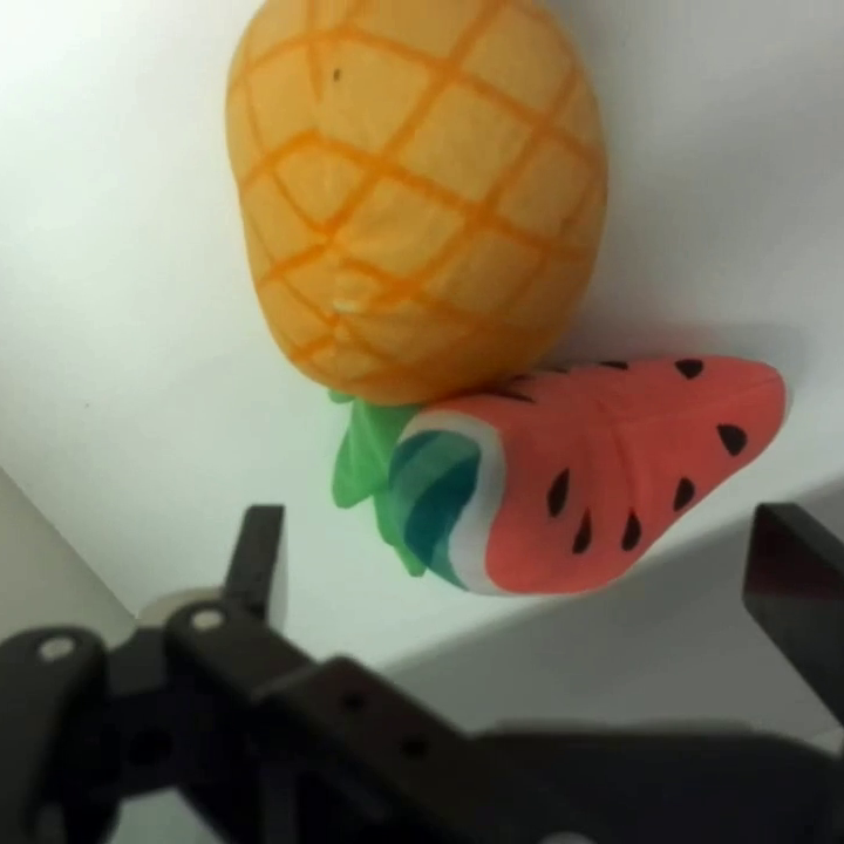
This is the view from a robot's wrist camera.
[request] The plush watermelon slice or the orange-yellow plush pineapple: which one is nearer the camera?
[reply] orange-yellow plush pineapple
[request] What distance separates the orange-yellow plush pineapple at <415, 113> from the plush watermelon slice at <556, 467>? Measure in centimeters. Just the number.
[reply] 8.2
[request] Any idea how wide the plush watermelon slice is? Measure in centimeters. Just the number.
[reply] 5.3
